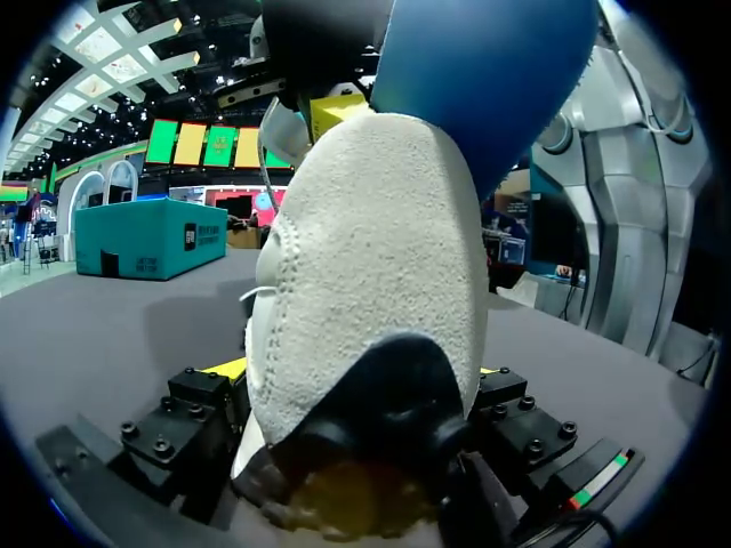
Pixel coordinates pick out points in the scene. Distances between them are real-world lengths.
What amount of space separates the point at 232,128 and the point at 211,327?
5.706 m

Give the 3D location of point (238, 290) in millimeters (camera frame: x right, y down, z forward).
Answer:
(-176, 25, 326)

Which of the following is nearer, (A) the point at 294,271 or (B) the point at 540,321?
(A) the point at 294,271

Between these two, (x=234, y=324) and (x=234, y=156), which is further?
(x=234, y=156)

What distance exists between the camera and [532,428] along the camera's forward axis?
43 mm

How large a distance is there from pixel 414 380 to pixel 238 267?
1.778ft

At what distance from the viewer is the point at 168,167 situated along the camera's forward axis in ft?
12.372

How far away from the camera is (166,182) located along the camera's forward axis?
3.811 meters

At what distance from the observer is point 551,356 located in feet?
0.545

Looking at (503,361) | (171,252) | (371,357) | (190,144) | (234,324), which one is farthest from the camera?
(190,144)

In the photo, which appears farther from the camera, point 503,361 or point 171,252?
point 171,252

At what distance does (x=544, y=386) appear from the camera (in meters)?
0.124

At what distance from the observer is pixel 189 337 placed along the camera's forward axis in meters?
0.168

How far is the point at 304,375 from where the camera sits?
0.046 meters

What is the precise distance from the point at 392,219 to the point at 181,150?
6.094 m

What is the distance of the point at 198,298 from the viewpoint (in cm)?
26.6

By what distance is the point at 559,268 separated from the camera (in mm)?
1051

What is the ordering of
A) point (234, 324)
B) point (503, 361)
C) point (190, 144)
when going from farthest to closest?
point (190, 144)
point (234, 324)
point (503, 361)

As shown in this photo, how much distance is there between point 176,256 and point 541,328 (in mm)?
592

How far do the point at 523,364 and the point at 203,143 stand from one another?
5947 millimetres

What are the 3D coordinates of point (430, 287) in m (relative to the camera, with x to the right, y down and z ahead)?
(0.016, 0.003, 0.051)

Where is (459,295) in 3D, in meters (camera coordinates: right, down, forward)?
(0.023, 0.005, 0.051)

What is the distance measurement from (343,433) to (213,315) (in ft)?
0.782
